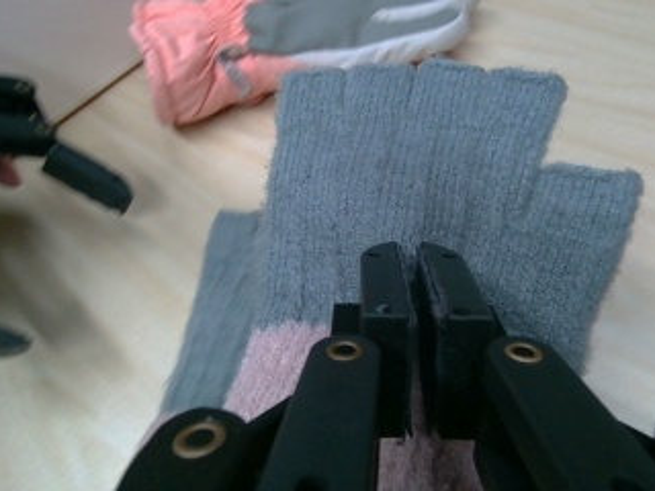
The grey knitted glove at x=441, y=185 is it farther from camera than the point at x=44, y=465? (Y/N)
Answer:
N
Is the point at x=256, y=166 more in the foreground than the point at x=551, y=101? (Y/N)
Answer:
N
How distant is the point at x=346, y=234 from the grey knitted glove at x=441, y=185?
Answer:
0.031 meters
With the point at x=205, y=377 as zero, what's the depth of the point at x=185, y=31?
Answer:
0.064 meters
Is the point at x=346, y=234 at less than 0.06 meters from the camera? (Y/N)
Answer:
N
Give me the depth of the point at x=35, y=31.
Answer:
0.285 meters
